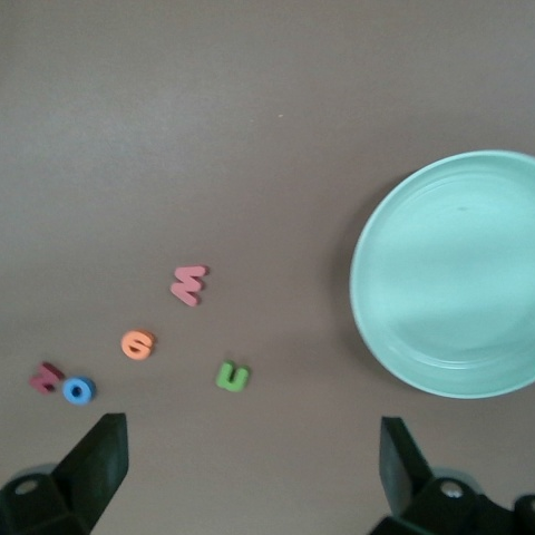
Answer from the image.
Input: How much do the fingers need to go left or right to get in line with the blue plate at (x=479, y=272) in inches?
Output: right by 6.8
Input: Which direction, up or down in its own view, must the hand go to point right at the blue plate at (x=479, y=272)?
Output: up
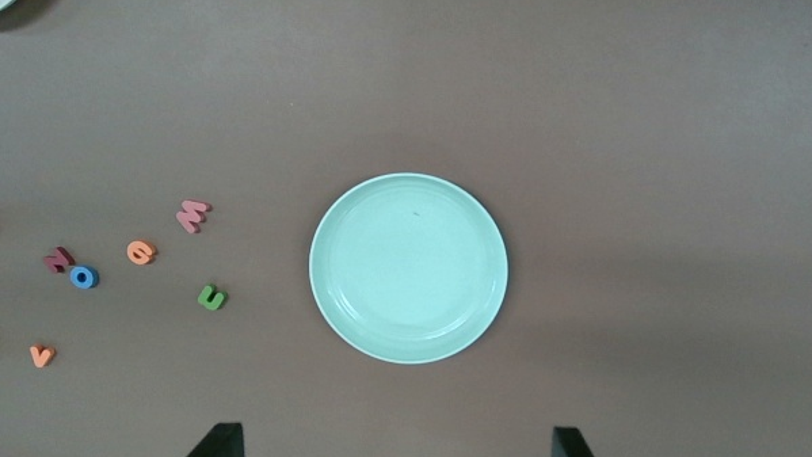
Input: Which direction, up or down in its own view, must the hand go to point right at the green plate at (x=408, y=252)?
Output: up
